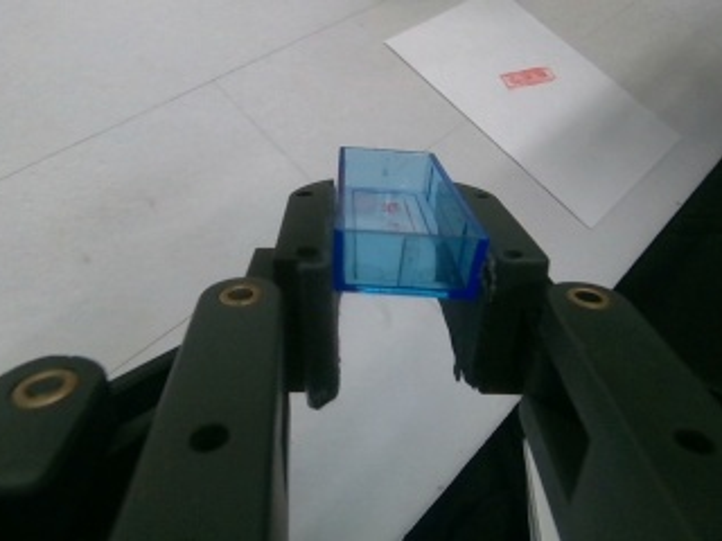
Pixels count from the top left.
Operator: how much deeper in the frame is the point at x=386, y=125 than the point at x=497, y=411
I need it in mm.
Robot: About 54 millimeters
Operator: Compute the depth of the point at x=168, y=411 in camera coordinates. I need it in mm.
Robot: About 55 millimeters
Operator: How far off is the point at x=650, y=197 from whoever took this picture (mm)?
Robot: About 260 millimeters
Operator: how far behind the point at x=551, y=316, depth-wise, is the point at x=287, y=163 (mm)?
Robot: About 142 millimeters
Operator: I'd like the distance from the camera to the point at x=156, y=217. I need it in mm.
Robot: About 194 millimeters
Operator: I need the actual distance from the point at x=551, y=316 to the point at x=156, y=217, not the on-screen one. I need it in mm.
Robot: About 164 millimeters
